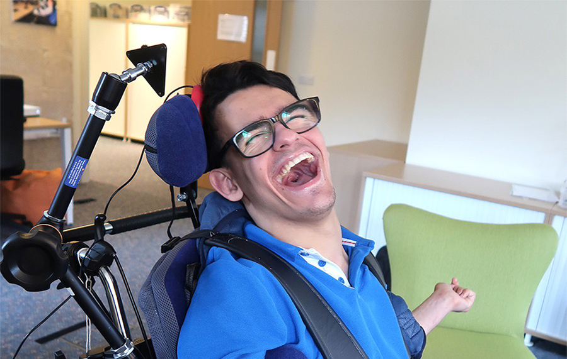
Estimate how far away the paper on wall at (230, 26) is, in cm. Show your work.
Edge pixels: (216, 28), (248, 28)
Real size ~ 31.2 cm
Size in pixels = 248 - 216 = 32 px
Focal length ~ 490 px
Distance = focal length * real size / size in pixels = 490 * 31.2 / 32 = 477.8 cm
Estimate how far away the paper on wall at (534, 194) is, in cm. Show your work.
Edge pixels: (511, 189), (559, 198)
Real size ~ 24.8 cm
Size in pixels = sqrt((559 - 511)**2 + (198 - 189)**2) = 49 px
Distance = focal length * real size / size in pixels = 490 * 24.8 / 49 = 248.0 cm
